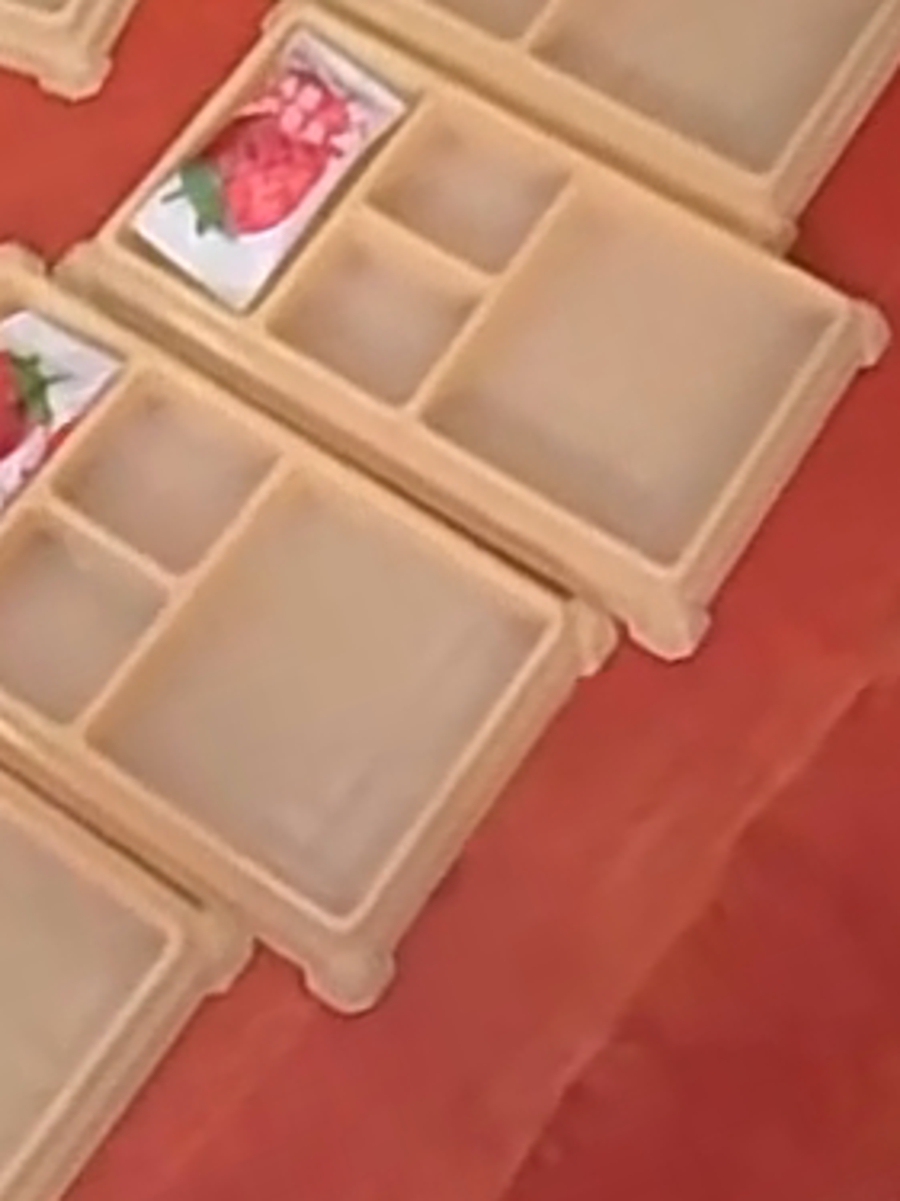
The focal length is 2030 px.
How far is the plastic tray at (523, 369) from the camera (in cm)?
38.1
